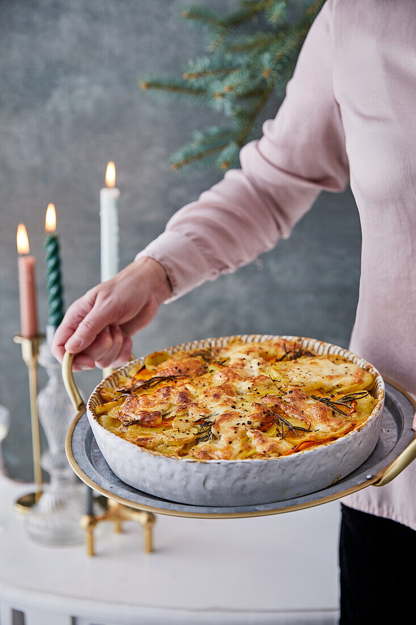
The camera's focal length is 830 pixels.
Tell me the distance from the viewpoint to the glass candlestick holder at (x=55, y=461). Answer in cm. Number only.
118.6
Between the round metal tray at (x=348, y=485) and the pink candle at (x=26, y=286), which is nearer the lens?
round metal tray
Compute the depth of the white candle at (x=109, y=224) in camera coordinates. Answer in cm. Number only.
102.9
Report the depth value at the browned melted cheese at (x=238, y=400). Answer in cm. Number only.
78.8
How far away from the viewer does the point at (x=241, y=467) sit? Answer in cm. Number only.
68.1
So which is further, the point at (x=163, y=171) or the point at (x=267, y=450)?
point at (x=163, y=171)
